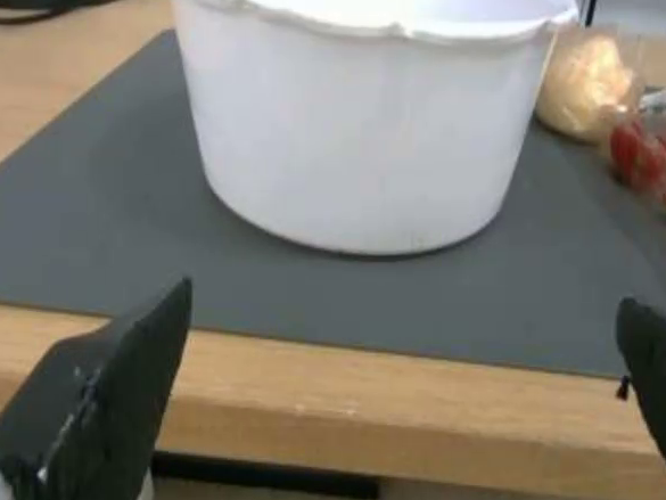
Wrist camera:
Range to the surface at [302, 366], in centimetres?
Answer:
23 centimetres.
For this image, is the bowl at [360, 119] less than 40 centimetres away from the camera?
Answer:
Yes.
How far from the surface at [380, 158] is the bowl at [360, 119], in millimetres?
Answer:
18 millimetres.
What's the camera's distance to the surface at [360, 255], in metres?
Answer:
0.29 metres.
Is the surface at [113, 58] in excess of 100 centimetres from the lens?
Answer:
No.
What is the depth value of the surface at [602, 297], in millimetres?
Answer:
275 millimetres.
